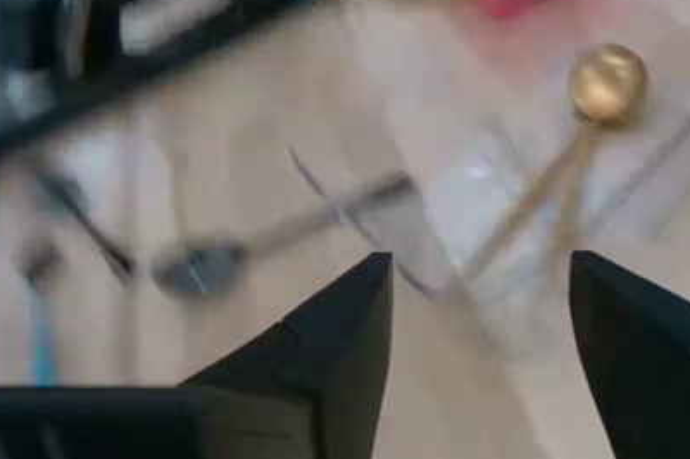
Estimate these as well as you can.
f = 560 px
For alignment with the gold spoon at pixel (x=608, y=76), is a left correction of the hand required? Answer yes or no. no
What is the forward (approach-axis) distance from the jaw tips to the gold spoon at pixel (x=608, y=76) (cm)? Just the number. 27.8
